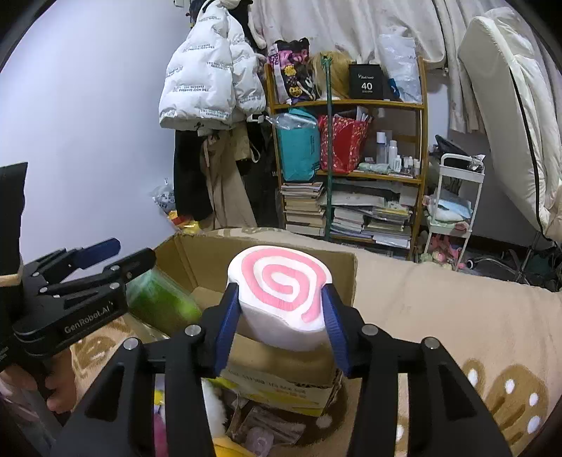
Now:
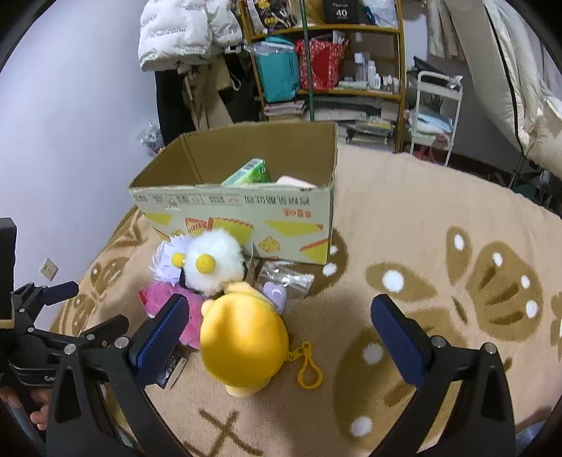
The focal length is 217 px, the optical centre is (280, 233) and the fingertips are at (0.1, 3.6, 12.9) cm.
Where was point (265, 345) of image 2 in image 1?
out of view
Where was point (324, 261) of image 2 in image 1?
[319, 414]
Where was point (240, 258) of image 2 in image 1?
[221, 419]
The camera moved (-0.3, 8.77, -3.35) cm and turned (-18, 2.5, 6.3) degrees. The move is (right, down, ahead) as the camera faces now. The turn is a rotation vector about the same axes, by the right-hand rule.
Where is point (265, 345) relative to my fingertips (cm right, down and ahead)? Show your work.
In image 1: out of view, so can't triangulate
Depth by eye ≈ 16.3 cm
Right of the camera ≈ -1.2 cm
Down from the camera ≈ 9.3 cm
From the fingertips = (right, down, depth) - fingertips = (-1.2, 9.3, 16.3) - (0.1, 3.6, 12.9) = (-1.3, 5.7, 3.4) cm
Between the fingers? no
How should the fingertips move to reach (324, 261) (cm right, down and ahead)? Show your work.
In image 1: (319, 414)
Lens distortion: too large to triangulate
Depth by eye ≈ 24.0 cm
Right of the camera ≈ 5.0 cm
Down from the camera ≈ 3.2 cm
From the fingertips = (right, down, depth) - fingertips = (5.0, 3.2, 24.0) - (0.1, 3.6, 12.9) = (4.9, -0.4, 11.1) cm
Between the fingers? no
